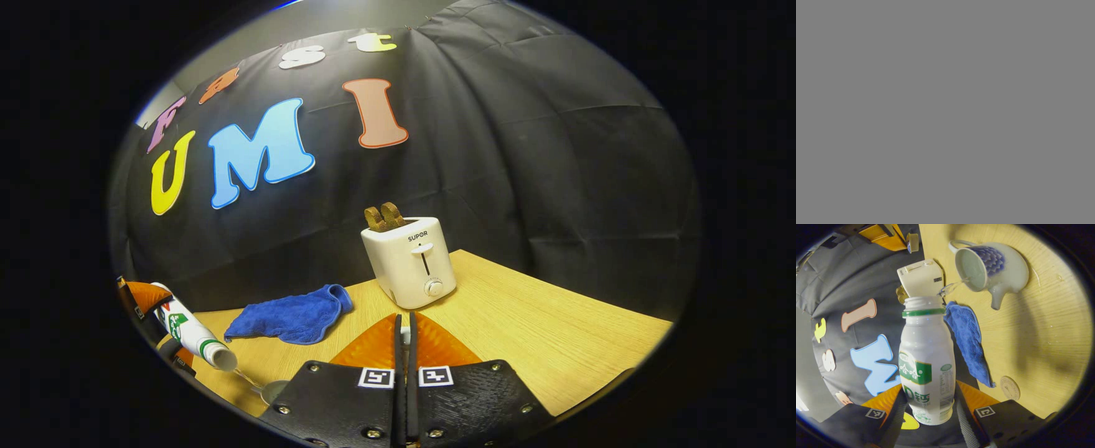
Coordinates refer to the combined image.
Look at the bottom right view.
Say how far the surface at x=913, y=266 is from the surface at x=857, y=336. approximately 21.3 inches
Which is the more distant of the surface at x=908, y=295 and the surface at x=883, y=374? the surface at x=883, y=374
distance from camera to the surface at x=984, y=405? approximately 3.0 inches
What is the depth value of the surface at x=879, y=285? approximately 20.3 inches
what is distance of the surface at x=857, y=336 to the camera approximately 19.7 inches
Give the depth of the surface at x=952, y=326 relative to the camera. approximately 18.1 inches
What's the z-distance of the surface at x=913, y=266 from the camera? approximately 11.9 inches
